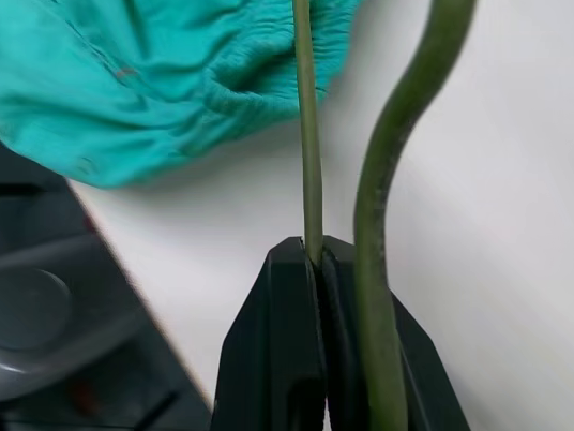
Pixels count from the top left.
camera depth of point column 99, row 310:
30 cm.
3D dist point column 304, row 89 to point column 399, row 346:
5 cm.
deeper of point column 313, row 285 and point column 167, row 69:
Point column 167, row 69.
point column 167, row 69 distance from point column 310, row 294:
10 cm.
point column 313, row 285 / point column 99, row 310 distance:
28 cm.
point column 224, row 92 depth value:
13 cm.
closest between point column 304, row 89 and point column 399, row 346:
Point column 399, row 346.
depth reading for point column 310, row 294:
7 cm.
